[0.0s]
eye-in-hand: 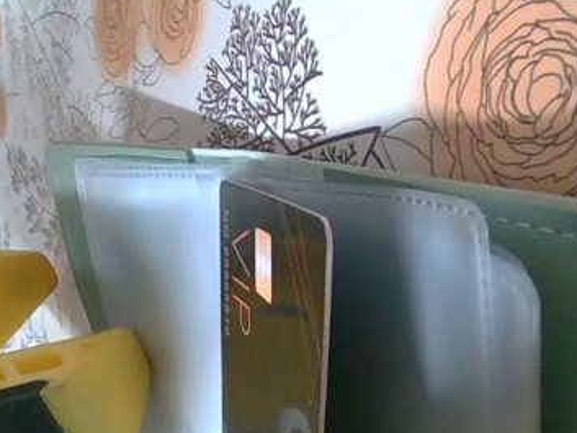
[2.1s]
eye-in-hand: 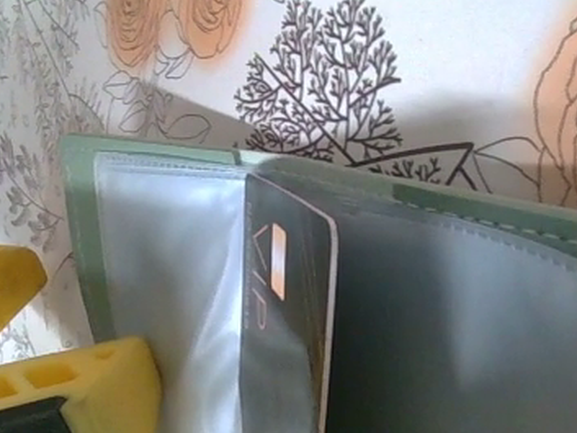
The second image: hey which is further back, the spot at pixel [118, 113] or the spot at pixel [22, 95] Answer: The spot at pixel [22, 95]
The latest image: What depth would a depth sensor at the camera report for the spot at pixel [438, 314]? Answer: Approximately 8.1 cm
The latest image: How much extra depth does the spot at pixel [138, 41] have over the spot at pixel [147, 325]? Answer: Approximately 2.5 cm
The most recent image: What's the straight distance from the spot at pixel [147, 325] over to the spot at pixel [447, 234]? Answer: Approximately 9.2 cm
